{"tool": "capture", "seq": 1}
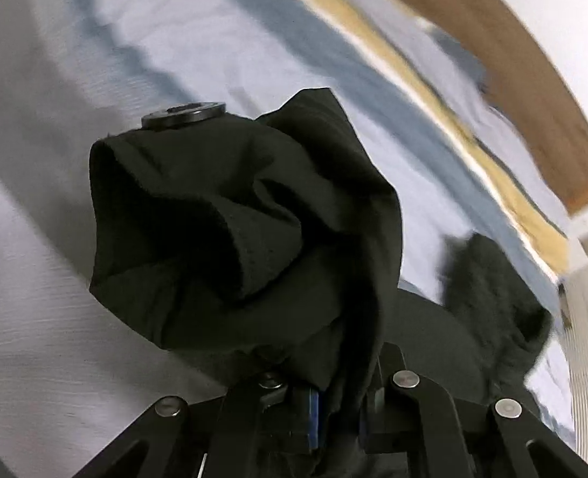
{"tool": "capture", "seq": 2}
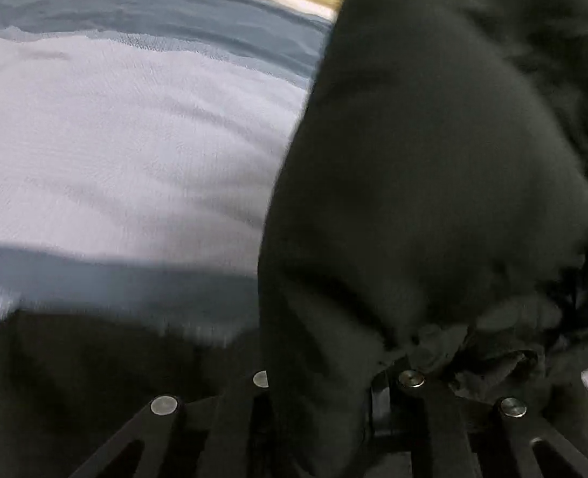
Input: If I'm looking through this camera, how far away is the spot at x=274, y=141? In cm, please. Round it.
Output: 36 cm
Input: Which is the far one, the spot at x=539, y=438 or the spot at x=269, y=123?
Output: the spot at x=269, y=123
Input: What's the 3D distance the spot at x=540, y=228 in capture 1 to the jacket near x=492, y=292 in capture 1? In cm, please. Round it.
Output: 93 cm
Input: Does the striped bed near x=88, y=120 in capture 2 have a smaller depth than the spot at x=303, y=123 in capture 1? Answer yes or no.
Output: no
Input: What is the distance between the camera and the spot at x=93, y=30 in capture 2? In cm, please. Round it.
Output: 35 cm
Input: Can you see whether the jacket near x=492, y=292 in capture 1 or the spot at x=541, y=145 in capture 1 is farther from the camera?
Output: the spot at x=541, y=145 in capture 1
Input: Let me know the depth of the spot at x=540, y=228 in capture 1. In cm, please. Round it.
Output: 111 cm
